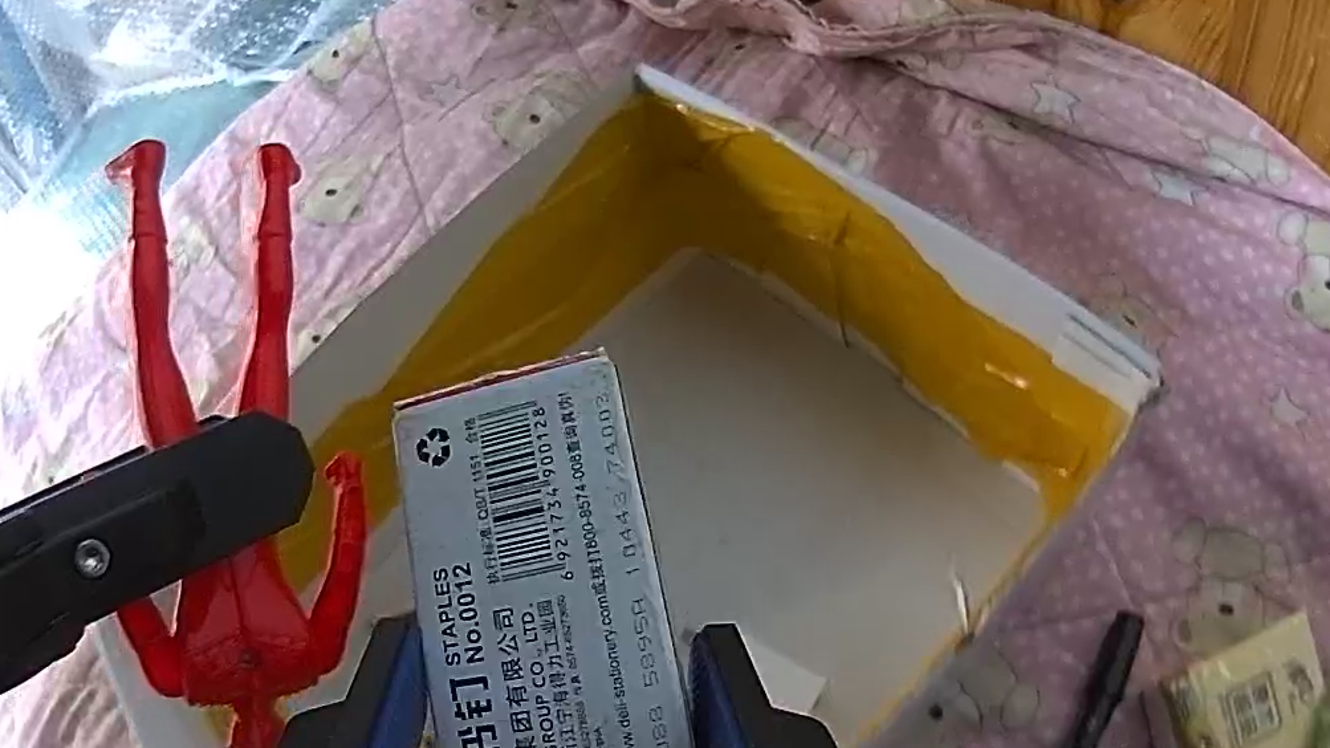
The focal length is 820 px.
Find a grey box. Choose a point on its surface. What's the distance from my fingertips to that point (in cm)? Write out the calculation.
Where the fingertips would meet: at (558, 658), depth ≈ 12.9 cm
Grey box: at (557, 699), depth ≈ 10.9 cm
Ahead = object depth − fingertip depth = 10.9 − 12.9 = -2.0 cm
Right of the fingertips ≈ 0.0 cm
Down from the fingertips ≈ 0.0 cm
Distance = √(ahead² + right² + down²) = √((-2.0)² + 0.0² + 0.0²) = 2.0 cm
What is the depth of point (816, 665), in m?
0.291
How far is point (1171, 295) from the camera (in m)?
0.286
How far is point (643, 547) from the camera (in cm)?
11.4
